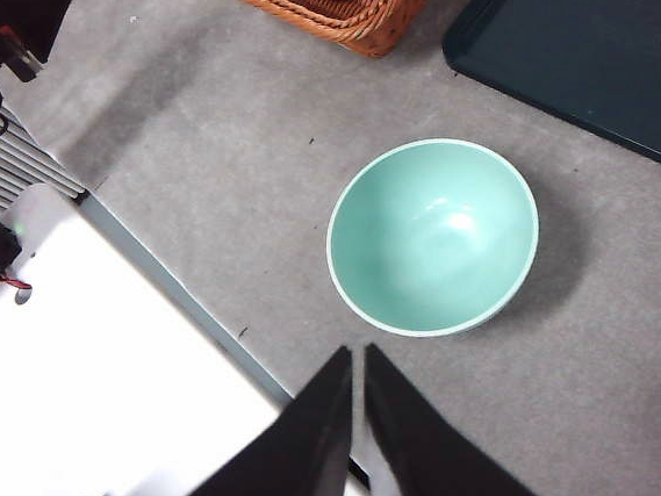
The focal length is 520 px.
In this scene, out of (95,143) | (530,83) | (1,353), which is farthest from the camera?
(95,143)

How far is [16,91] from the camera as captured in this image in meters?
0.606

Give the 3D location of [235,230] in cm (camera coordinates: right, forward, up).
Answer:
(-7.5, 41.4, 1.4)

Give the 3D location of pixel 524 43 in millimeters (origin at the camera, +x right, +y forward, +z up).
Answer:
(140, 371, 148)

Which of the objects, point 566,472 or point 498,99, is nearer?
point 566,472

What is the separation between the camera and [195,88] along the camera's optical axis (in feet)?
1.616

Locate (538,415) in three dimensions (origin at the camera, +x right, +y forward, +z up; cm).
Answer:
(11.5, 28.7, -9.2)

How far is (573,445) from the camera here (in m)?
0.275

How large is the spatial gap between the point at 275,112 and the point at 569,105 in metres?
0.230

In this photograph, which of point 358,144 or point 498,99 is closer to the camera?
point 498,99

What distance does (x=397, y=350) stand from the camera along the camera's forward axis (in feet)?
1.091

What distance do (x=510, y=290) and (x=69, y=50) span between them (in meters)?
0.559

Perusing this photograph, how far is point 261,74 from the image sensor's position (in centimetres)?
46.6

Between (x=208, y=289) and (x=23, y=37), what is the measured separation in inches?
9.20

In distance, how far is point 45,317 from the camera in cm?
45.7

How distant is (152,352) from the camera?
0.401 meters

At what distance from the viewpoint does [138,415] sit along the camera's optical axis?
385 mm

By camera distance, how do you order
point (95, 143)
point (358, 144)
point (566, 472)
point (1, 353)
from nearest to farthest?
1. point (566, 472)
2. point (358, 144)
3. point (1, 353)
4. point (95, 143)

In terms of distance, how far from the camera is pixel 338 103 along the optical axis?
42.1cm

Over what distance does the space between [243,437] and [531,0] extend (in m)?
0.372

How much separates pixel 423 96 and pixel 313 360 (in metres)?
0.211

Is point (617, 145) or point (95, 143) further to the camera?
point (95, 143)

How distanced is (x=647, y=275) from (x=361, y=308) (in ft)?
0.534
